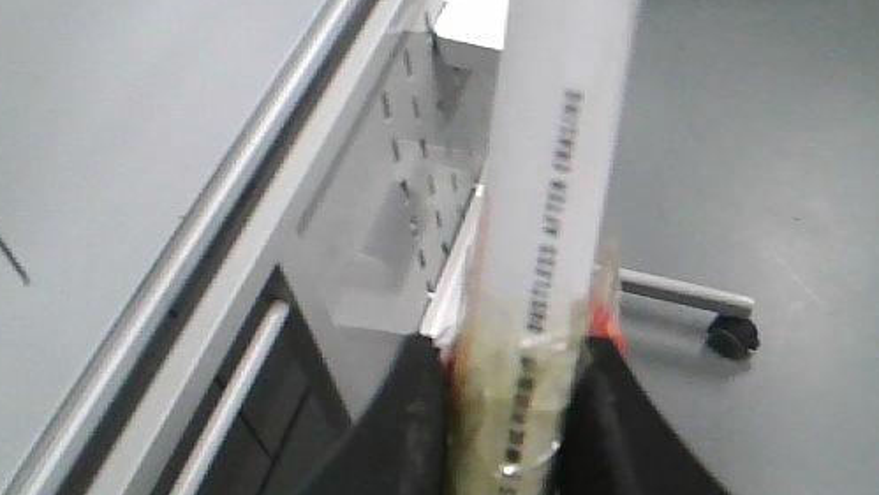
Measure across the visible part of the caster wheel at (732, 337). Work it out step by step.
Actual span ≈ 6.3 cm
Edges: (709, 335), (758, 341)
Span in pixels = sqrt((758 - 709)^2 + (341 - 335)^2) = 49 px
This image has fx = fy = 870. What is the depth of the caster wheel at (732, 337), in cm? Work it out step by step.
Depth = focal length * actual span / span in pixels = 870 * 6.3 / 49 = 111.9 cm
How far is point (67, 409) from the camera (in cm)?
29.2
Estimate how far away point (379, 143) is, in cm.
53.3
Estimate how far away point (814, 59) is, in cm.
153.1
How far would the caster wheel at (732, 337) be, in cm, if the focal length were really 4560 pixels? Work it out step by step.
Depth = focal length * actual span / span in pixels = 4560 * 6.3 / 49 = 586.3 cm
